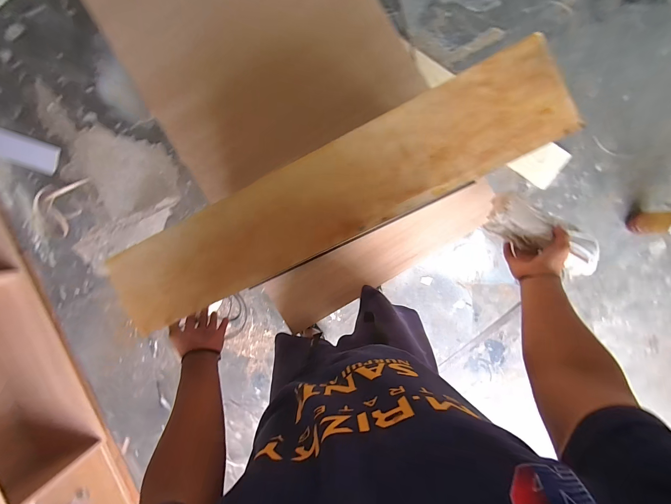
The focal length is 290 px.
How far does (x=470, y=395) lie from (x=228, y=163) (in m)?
1.316

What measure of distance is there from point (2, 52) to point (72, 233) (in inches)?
39.65

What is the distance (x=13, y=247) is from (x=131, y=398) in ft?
3.350

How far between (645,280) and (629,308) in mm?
130

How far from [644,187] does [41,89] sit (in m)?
2.760

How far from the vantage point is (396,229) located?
2.682ft

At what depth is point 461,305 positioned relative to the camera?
1278 millimetres

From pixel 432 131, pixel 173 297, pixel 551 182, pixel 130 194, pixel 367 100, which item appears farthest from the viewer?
pixel 130 194

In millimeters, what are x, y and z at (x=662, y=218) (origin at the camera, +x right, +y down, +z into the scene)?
(1282, -133, 1138)

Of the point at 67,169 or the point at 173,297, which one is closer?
the point at 173,297

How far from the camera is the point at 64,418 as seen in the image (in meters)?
1.602

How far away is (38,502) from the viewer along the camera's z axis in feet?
4.638

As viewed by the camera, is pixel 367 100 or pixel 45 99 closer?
pixel 367 100

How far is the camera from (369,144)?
1.315ft

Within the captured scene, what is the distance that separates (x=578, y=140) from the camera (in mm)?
1170

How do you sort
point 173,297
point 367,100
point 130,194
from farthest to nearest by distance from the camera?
point 130,194 → point 367,100 → point 173,297

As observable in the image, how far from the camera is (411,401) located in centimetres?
25.8

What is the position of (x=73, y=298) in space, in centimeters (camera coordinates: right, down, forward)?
(-132.5, 23.5, 146.7)

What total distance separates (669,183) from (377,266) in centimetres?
124.7

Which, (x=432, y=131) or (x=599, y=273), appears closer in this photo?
(x=432, y=131)

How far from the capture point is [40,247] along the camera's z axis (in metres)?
1.474

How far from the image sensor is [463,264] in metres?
1.264

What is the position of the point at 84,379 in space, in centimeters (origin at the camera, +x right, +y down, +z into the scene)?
(-136.3, 69.1, 157.5)
